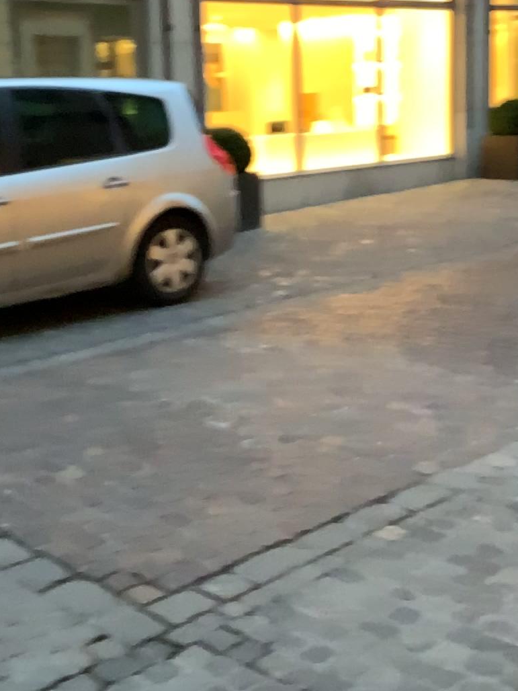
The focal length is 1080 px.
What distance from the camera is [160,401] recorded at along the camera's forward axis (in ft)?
16.1

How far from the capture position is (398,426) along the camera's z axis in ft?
14.9

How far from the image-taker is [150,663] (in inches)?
108

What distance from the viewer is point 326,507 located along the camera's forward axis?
12.3ft

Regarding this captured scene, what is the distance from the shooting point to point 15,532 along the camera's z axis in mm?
3557

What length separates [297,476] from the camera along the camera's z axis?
4019mm

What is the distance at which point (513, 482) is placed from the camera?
3.91 meters

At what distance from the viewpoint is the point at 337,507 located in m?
3.75

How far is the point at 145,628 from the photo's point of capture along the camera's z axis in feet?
9.64
